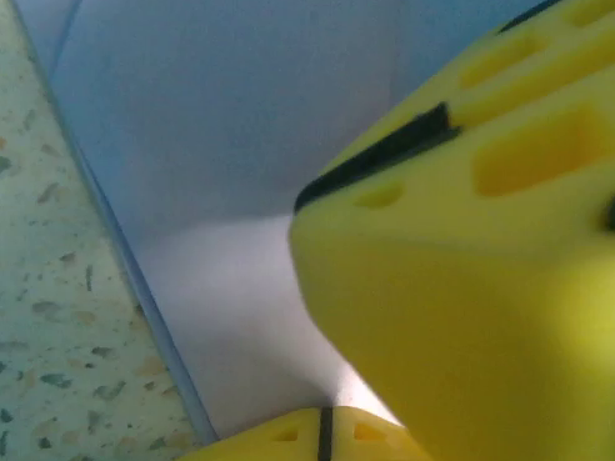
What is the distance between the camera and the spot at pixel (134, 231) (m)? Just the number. 0.07
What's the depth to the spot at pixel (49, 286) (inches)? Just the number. 3
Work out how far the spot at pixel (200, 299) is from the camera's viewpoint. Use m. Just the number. 0.08
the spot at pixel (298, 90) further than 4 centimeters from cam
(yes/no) yes
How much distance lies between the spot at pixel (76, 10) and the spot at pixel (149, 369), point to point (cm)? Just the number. 5
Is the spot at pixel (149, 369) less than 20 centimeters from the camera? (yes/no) yes
